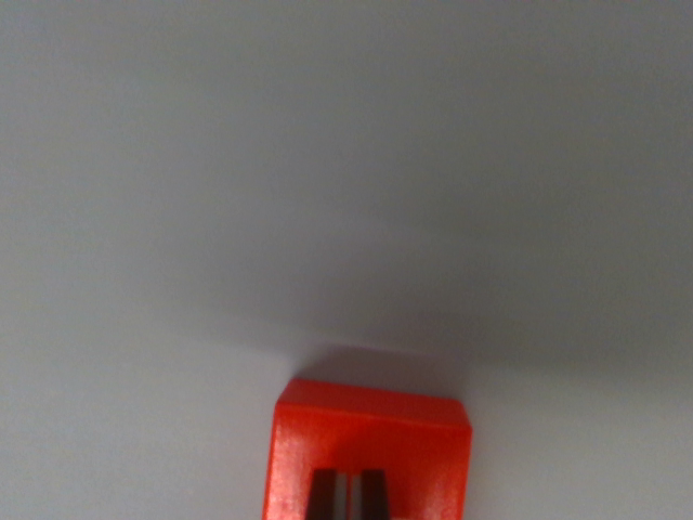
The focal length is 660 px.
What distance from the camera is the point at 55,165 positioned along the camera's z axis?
16.6 cm

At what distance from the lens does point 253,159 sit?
16.3 centimetres

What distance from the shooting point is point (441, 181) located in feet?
0.526

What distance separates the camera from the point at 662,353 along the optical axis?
0.161m

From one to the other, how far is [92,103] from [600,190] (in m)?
0.125

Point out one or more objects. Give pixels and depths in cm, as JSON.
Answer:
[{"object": "red block", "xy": [368, 433], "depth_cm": 14.6}]

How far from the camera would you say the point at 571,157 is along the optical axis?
0.158 meters

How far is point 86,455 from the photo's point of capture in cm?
17.2

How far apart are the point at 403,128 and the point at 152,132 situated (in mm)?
62

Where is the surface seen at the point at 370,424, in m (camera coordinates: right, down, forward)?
(0.004, 0.035, 0.146)

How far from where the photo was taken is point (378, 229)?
0.162 m

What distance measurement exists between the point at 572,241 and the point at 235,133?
86 mm

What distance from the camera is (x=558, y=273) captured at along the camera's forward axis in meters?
0.161

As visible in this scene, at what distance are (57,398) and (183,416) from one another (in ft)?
0.107

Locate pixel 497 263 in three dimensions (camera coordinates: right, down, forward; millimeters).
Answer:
(36, -1, 161)
